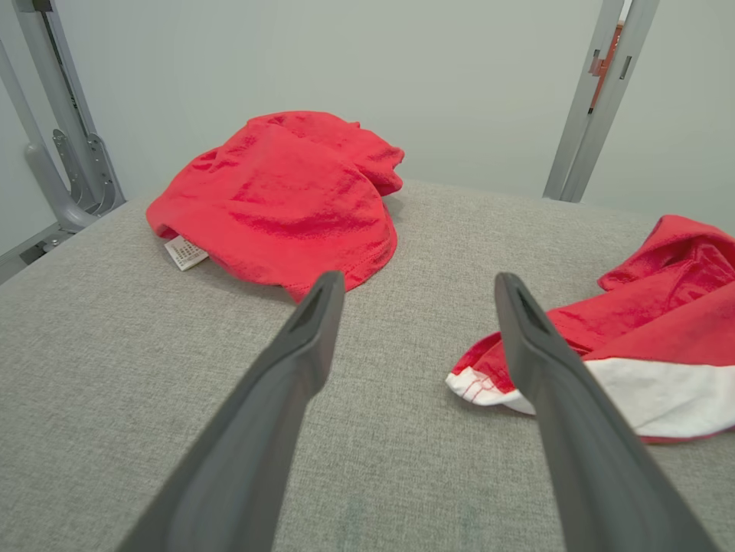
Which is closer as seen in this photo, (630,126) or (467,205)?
(467,205)

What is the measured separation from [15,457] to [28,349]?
74 mm

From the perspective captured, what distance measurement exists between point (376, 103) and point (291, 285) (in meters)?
0.54

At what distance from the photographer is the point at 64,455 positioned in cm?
18.6

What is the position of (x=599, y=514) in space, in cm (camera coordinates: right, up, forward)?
(3.4, -3.5, 5.1)

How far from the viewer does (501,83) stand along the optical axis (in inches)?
23.56

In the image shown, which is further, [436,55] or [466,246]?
[436,55]

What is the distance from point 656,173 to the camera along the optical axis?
2.024ft

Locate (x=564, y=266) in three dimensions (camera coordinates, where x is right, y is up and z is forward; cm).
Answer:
(15.9, 0.8, 28.8)

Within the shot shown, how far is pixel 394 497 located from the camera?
0.17m

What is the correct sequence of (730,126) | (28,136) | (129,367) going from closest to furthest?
1. (129,367)
2. (730,126)
3. (28,136)

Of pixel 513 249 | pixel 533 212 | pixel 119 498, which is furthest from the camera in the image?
pixel 533 212

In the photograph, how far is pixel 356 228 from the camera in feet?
0.94

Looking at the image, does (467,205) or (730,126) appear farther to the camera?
(730,126)

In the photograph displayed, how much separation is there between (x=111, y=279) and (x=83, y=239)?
0.09 metres

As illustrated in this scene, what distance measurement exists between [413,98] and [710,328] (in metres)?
0.59

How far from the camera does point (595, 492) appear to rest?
5.3cm

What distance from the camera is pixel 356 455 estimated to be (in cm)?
18.2

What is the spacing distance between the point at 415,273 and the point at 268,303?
0.345ft

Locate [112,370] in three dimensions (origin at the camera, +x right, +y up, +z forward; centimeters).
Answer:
(-14.0, -5.2, 22.0)

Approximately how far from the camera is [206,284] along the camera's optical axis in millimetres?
273

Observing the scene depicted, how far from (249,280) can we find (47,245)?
0.81 m

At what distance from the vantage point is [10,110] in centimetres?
70.2
